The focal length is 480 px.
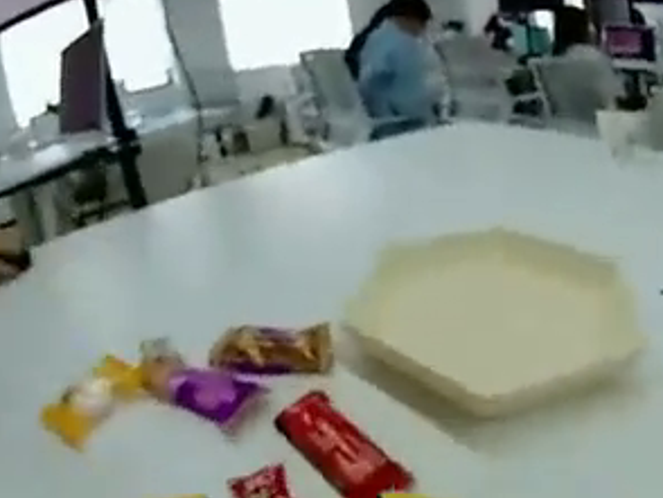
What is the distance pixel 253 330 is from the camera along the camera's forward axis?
1.034 feet

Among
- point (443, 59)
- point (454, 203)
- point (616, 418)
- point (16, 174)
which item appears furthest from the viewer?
point (443, 59)

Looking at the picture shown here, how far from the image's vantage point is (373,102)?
1.95 meters

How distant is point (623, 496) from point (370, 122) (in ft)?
6.24

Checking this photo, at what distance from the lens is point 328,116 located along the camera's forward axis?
2.27 metres

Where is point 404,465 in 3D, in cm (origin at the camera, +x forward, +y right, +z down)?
(22.3, 3.9, 10.9)

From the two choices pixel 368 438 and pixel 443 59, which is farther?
pixel 443 59

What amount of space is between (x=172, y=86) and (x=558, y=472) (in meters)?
5.03

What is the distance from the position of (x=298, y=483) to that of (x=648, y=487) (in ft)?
0.59

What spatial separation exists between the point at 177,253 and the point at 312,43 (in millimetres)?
5261

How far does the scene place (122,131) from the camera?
3.096 feet

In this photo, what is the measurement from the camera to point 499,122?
230.3 centimetres

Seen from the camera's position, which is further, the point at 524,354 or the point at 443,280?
the point at 443,280

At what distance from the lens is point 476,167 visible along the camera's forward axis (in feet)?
2.39

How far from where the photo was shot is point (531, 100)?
7.301 feet

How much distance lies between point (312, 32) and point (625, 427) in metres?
5.63

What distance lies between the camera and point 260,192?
721 mm

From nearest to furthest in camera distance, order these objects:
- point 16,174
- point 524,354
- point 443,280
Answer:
point 524,354
point 443,280
point 16,174

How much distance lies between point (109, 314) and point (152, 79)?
15.317 feet

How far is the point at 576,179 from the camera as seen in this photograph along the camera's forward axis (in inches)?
24.96

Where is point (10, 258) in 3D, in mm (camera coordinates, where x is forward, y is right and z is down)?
(535, -427, 7)

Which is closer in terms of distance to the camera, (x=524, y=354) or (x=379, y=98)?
(x=524, y=354)

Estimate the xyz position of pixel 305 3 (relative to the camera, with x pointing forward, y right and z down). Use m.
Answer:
(5.059, -0.257, -2.881)
